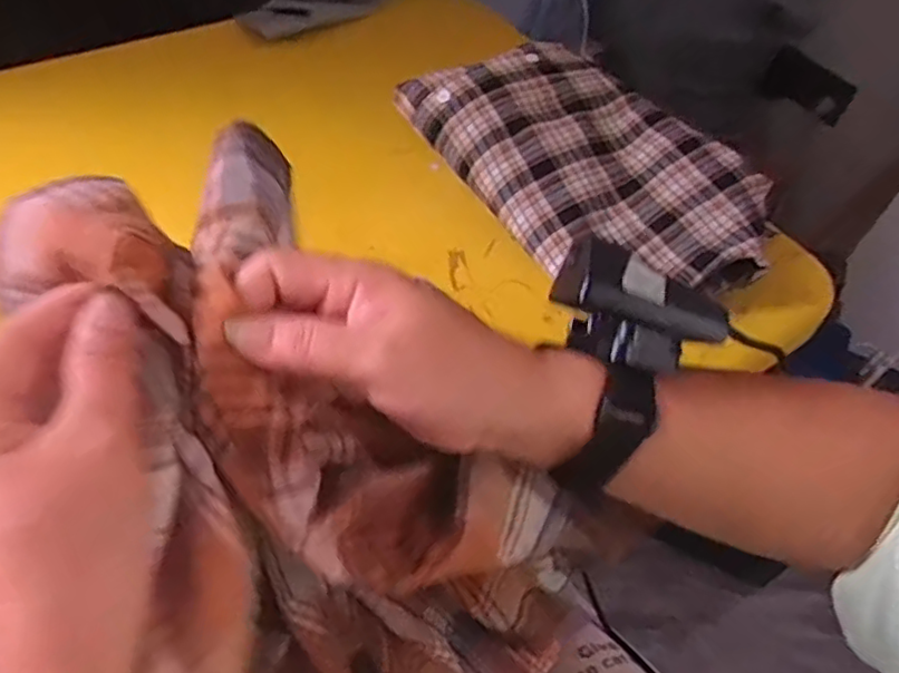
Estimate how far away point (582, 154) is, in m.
0.527
